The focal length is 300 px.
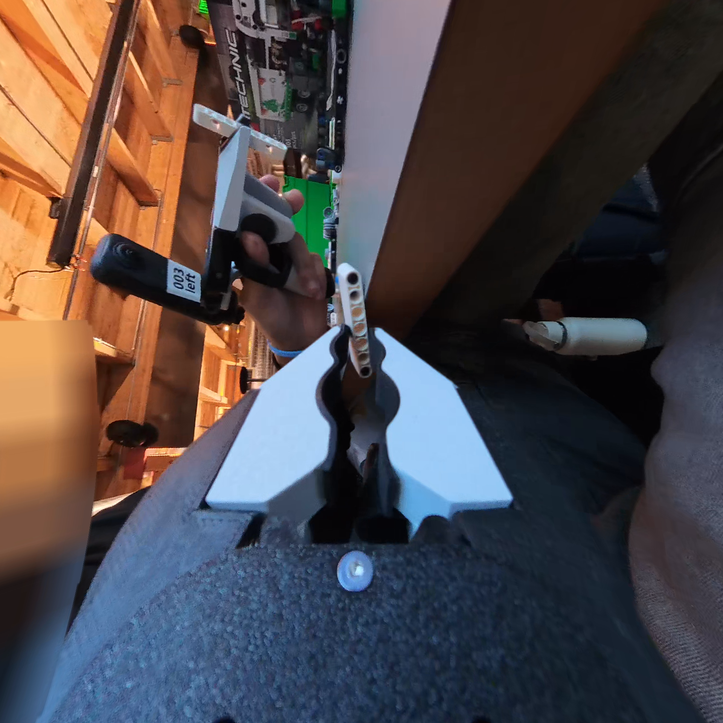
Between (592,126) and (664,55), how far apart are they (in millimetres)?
29

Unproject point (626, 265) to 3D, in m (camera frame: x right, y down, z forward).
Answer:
(0.601, -0.218, 0.690)

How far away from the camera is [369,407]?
41.4 cm

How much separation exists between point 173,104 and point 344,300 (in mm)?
7110

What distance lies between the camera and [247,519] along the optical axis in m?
0.061

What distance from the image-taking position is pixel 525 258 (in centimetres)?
23.3

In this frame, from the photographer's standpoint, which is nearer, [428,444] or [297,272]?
[428,444]

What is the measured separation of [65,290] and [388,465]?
14.540 feet

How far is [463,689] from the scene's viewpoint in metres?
0.038

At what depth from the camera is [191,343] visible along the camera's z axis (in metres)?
4.214

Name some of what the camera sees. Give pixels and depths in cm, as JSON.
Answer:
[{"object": "white beam", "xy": [354, 305], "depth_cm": 13.4}]

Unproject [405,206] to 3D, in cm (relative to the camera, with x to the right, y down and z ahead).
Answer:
(1.2, -4.2, 8.1)

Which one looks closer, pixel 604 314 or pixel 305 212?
pixel 305 212

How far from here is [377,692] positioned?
0.125 feet

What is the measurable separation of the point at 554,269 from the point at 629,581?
0.743 metres

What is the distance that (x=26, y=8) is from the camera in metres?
2.476

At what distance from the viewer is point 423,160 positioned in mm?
68

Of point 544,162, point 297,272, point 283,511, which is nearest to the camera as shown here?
point 283,511
